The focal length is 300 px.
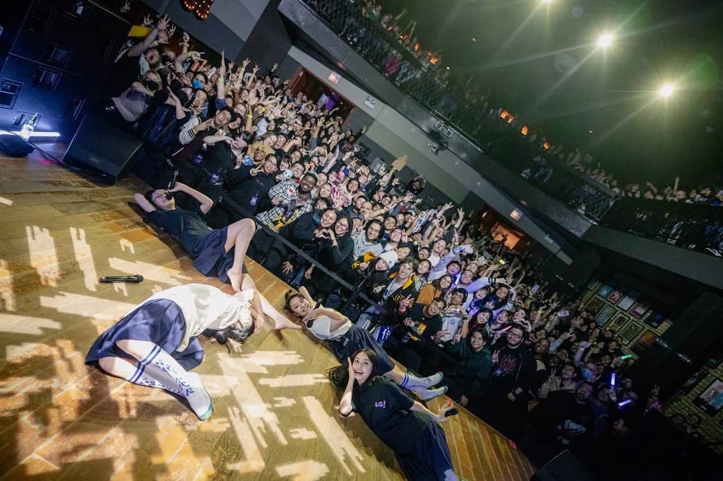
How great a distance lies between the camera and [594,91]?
38.3ft

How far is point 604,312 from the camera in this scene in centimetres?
984

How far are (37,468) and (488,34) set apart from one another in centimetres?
1594

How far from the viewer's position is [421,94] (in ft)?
35.7

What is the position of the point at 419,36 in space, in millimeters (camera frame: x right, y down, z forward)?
(2421, -8553, 12688)

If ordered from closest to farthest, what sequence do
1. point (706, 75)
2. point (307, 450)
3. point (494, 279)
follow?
point (307, 450) < point (494, 279) < point (706, 75)

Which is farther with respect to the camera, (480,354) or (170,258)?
(480,354)

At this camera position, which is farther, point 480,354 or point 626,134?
point 626,134

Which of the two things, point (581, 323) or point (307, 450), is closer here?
point (307, 450)

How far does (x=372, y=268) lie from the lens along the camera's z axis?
14.9 feet

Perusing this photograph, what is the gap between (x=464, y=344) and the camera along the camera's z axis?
4.54 m

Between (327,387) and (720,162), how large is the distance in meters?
13.4

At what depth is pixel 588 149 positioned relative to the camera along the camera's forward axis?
12633 mm

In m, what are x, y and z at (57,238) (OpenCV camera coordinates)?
(-2.65, -0.02, 2.64)

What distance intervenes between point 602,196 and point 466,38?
27.3 feet

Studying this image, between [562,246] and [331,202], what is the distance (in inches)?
405

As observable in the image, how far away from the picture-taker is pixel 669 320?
7.93 metres

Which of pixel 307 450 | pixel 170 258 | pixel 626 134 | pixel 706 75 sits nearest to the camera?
pixel 307 450

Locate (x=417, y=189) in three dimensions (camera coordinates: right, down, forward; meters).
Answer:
(1.96, -1.76, 10.55)

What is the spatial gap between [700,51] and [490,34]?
6.58m

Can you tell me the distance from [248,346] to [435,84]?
10.9 metres

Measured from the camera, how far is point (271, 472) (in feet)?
6.73

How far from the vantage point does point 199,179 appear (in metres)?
4.29
